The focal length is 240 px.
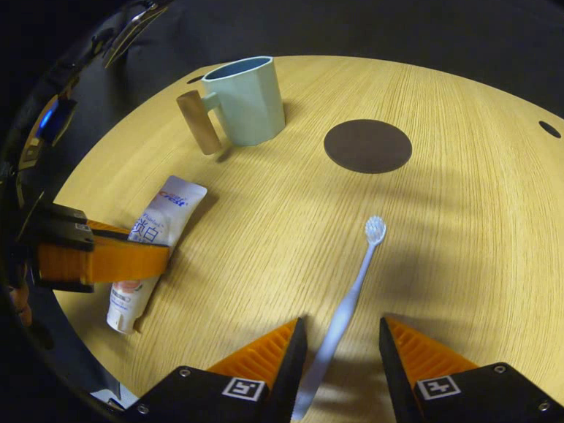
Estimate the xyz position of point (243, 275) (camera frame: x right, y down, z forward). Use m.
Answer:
(-0.030, 0.052, 0.166)

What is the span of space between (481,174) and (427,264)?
0.127m

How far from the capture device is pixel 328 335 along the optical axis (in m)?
0.124

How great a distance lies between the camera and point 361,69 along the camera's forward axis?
346 mm

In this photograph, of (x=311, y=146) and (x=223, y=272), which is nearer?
(x=223, y=272)

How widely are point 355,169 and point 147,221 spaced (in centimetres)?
18.9

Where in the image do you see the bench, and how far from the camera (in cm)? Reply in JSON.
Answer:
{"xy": [490, 231], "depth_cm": 13.2}

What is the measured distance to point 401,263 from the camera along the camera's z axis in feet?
0.463

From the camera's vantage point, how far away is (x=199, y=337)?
146mm

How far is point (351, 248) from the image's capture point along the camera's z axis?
0.515 feet

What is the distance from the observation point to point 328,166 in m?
0.209

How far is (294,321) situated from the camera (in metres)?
0.132

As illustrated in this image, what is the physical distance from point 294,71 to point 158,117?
29.2 cm

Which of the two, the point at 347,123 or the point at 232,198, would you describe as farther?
the point at 347,123

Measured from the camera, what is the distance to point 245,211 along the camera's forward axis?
200 mm

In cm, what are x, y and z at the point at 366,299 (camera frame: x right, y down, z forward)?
(5.2, 6.4, 13.4)

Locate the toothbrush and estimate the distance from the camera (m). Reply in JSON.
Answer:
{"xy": [348, 297], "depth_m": 0.135}

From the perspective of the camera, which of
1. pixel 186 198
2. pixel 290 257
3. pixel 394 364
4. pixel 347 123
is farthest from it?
pixel 347 123

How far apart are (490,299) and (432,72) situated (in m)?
0.466
